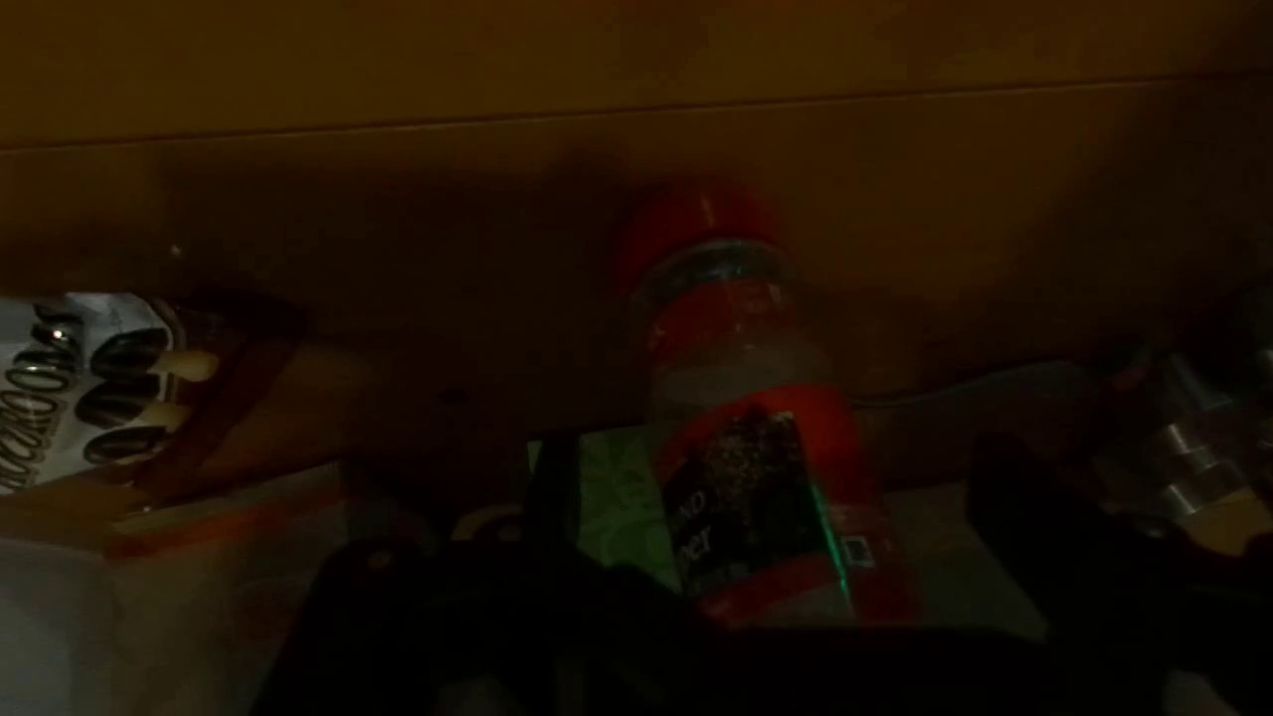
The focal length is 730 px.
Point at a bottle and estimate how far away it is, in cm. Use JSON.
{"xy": [784, 545], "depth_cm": 15.1}
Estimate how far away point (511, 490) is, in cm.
36.3
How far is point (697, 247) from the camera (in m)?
0.194
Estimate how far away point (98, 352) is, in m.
0.183
